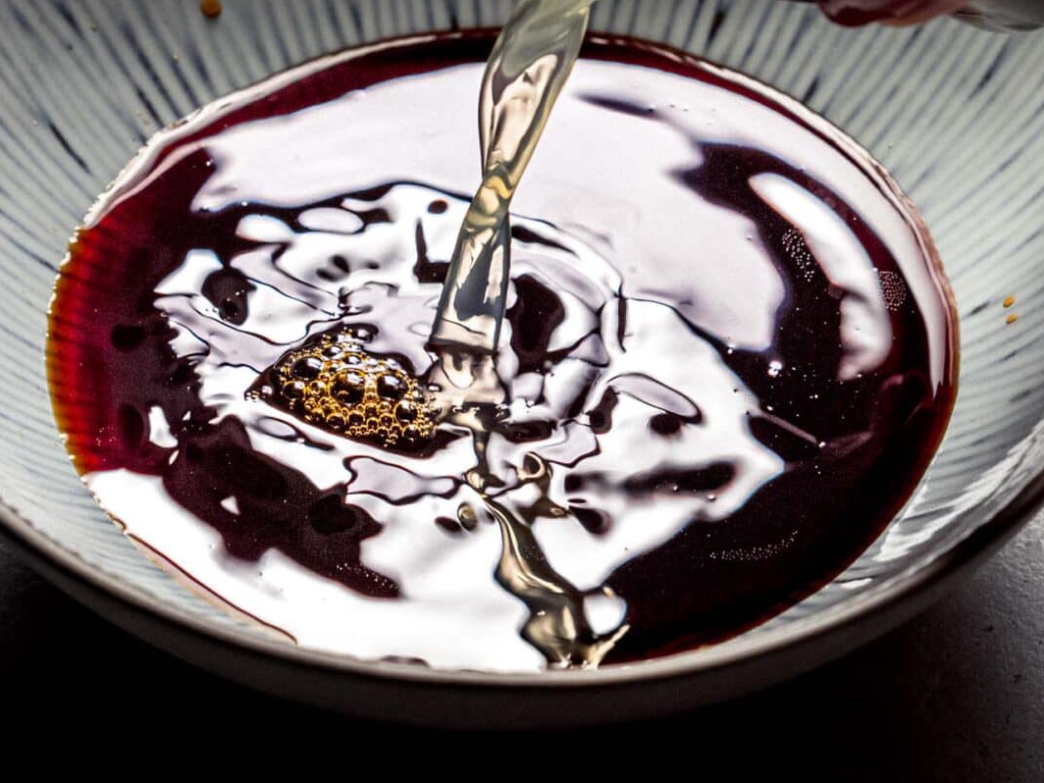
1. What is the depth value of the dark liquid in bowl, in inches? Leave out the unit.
20.4
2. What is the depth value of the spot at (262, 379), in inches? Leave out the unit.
20.3
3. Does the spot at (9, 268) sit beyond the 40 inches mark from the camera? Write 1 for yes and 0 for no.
0
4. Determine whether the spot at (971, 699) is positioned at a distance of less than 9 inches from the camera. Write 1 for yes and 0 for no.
0
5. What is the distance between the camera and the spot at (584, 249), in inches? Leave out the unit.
21.1
